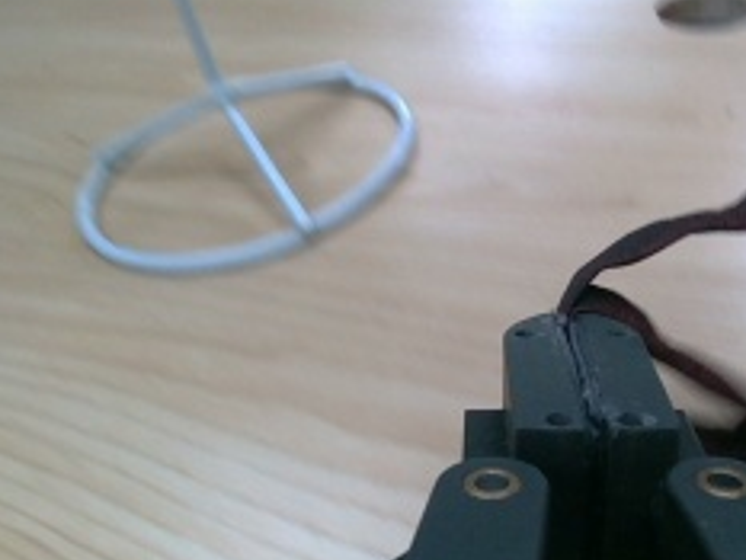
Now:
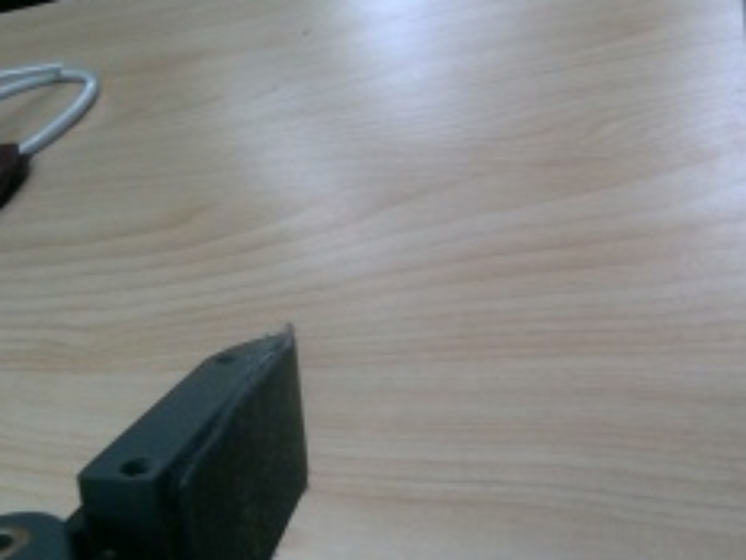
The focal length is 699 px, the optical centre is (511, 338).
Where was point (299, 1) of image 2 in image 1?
[689, 49]
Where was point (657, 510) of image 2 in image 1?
out of view
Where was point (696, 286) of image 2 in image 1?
out of view
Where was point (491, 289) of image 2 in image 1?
out of view
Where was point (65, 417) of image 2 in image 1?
out of view
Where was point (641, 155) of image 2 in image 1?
out of view
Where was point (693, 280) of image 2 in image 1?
out of view
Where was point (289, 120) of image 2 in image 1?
out of view
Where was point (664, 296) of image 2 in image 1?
out of view
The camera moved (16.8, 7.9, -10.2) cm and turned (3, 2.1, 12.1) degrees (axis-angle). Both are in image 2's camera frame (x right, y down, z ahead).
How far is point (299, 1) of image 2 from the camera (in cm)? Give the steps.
Same point in image 1: (689, 49)
Lens distortion: small
Corrected for the turn = (689, 49) rotated by (-3, -2.1, -12.1) degrees = (600, 65)
Parallax in x = 600 - 299 = 301 px
Pixels from centre = 600 - 511 = 89 px
Depth = (focal length × move right - pixels from centre × move ahead) / parallax = (699 × 16.8 - 89 × (-10.2)) / 301 = (11743.2 - (-907.8)) / 301 = 12651 / 301 = 42.0 cm
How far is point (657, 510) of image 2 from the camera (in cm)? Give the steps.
Same point in image 1: out of view, so can't triangulate
Depth ≈ 13.9 cm
